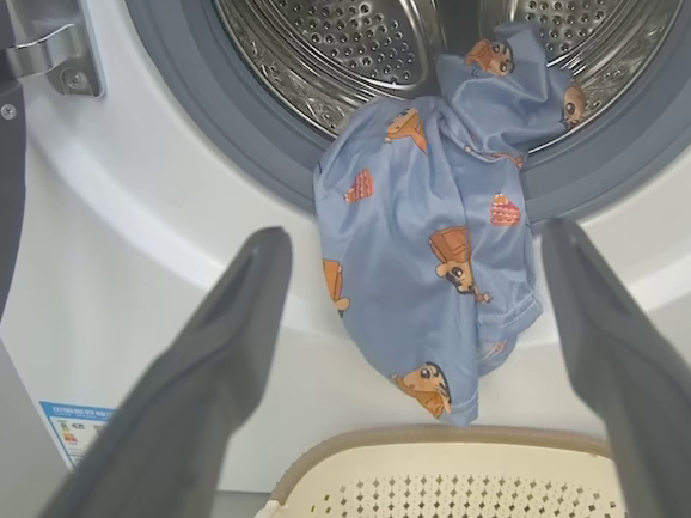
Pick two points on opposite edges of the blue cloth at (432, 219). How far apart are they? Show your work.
Physical span ~ 24.4 cm
Opposite edges: (398, 387), (465, 57)
Apparent span = sqrt((465 - 398)**2 + (387 - 57)**2) = 337 px
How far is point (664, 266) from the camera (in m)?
0.383
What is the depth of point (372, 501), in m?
0.464
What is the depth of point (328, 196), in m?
0.344
